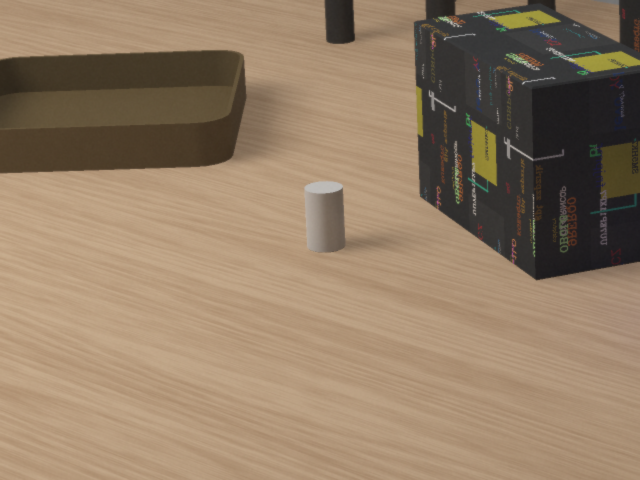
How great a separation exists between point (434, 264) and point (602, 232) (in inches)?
2.94

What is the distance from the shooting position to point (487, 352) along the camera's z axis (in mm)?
1011

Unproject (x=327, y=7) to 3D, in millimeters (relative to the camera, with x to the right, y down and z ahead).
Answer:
(4, -132, 1459)

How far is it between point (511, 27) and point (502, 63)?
0.195 ft

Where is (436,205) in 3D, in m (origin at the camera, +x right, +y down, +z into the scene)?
(0.053, -0.016, 1.177)

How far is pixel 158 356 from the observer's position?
3.358 feet

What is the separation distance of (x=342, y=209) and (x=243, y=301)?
0.253 ft

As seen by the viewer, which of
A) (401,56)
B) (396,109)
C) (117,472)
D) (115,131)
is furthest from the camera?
(401,56)

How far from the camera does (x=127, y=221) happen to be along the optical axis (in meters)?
1.183

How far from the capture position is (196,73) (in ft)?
4.525

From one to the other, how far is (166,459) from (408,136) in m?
0.396

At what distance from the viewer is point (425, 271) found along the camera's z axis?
1.102m

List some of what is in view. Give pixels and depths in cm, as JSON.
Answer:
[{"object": "cap", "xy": [324, 216], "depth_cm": 112.4}]

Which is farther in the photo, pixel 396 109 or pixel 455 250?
pixel 396 109

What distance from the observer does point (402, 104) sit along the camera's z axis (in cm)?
134.2

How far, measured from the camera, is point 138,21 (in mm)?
1533

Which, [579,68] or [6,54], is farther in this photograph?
[6,54]

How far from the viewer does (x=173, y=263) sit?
1.126 meters
